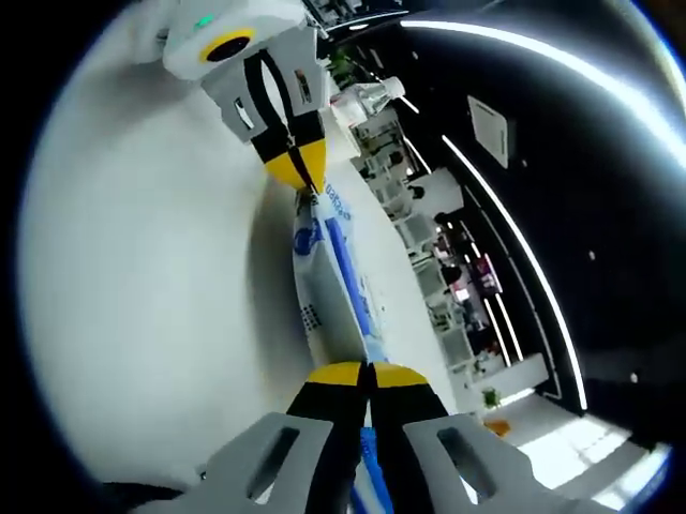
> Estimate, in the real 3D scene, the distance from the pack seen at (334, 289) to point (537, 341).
565 centimetres
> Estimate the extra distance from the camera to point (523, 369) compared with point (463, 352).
152 centimetres
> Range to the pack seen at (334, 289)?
15 centimetres
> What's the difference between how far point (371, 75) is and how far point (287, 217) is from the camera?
371 centimetres
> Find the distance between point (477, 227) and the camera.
461 centimetres
